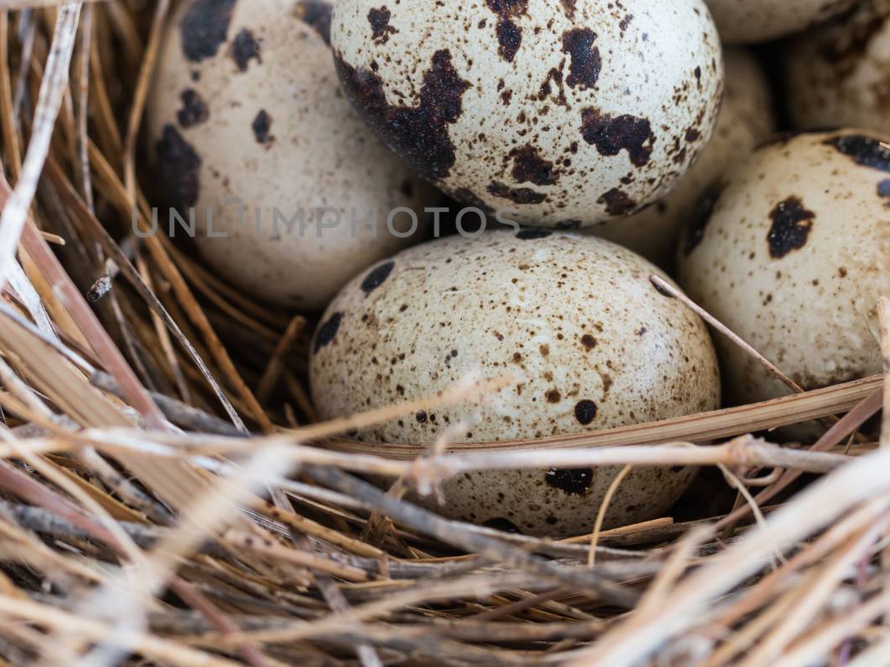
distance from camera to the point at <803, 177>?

12.9 centimetres

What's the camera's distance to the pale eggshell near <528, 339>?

11.8 centimetres

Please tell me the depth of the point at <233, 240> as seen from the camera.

13.9 centimetres

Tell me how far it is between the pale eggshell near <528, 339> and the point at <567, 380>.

0.4 centimetres

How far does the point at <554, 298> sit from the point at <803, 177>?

2.6 centimetres

